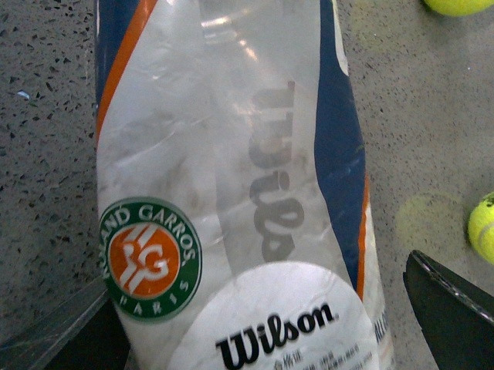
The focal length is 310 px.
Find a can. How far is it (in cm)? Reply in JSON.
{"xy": [232, 177], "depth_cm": 7.3}
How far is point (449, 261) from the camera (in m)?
0.237
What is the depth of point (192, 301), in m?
0.068
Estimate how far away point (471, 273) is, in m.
0.253
